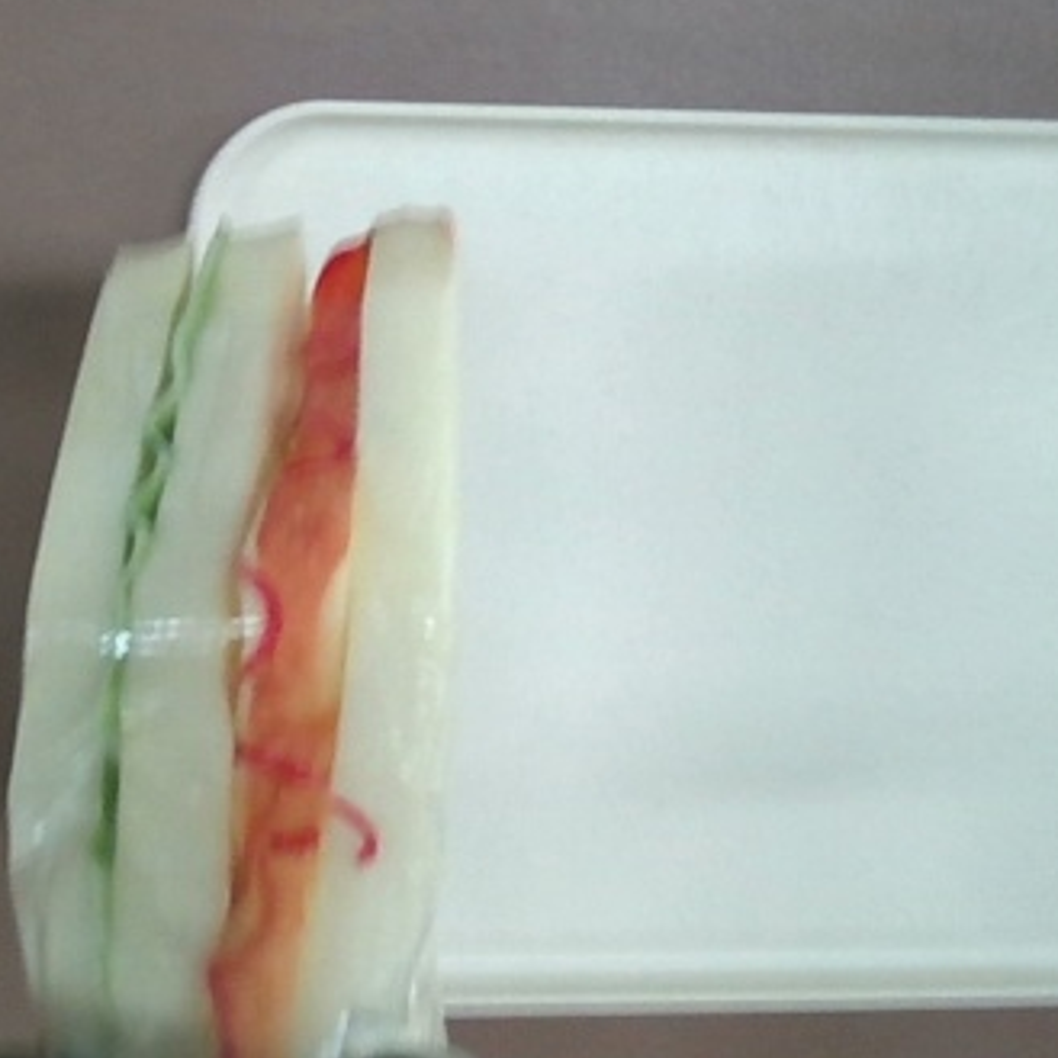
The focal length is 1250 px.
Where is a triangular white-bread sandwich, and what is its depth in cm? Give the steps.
Pixel: (226, 792)
Edge pixels: (19, 733), (443, 746)
Apparent size = sqrt((443 - 19)^2 + (746 - 733)^2) = 424 px
Actual size: about 4.7 cm
Distance from the camera = focal length * actual size / apparent size = 1250 * 4.7 / 424 = 13.9 cm
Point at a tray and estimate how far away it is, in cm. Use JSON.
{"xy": [940, 551], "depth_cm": 35.9}
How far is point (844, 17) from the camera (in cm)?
31.8
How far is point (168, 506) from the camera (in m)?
0.15
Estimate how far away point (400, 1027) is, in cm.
12.4
